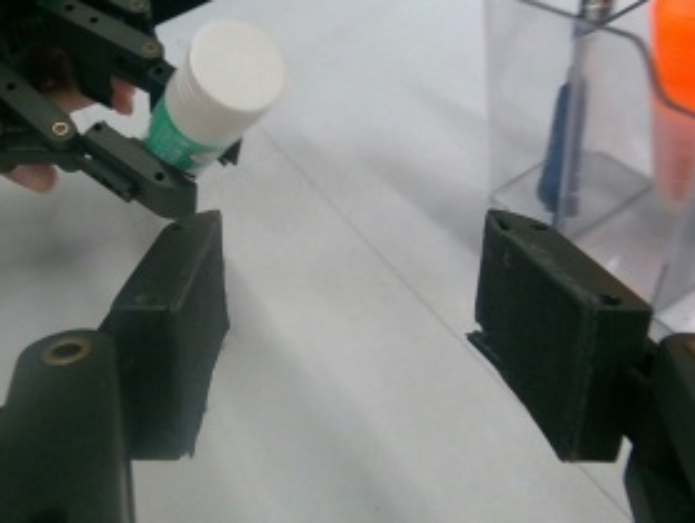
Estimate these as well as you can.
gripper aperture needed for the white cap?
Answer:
Around 2.5 cm
